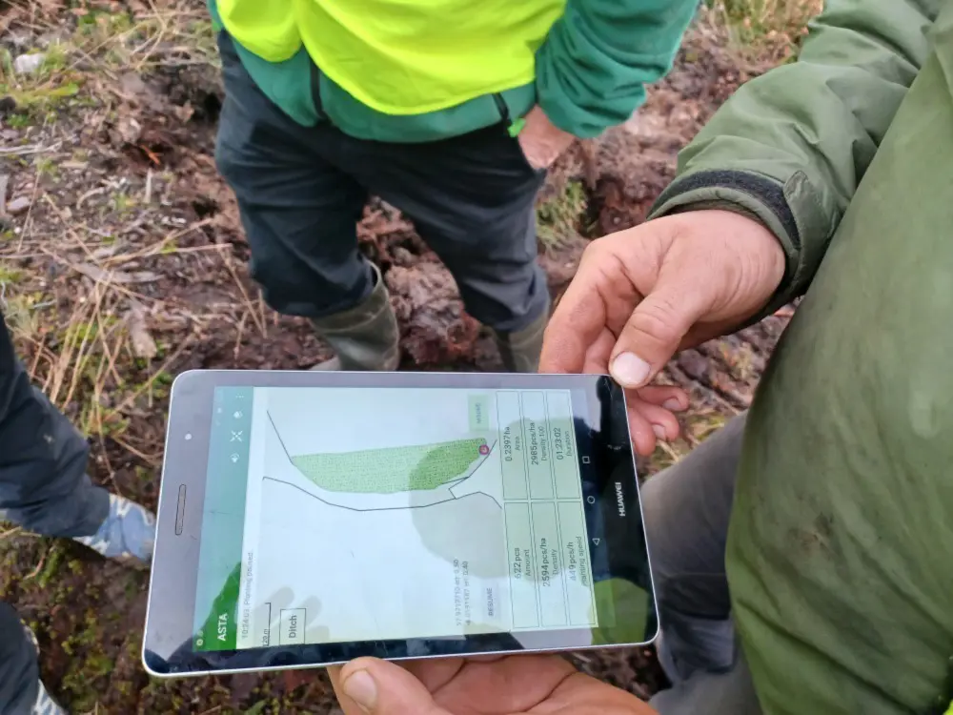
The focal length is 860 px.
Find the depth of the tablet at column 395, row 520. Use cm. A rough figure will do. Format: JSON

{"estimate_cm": 36}

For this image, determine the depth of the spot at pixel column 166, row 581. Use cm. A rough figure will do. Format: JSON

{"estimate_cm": 34}

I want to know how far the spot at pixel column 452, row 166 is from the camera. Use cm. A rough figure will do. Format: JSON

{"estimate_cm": 45}

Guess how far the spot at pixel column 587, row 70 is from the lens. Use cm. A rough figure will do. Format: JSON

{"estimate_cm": 39}

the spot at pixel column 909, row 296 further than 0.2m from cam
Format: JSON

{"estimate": true}

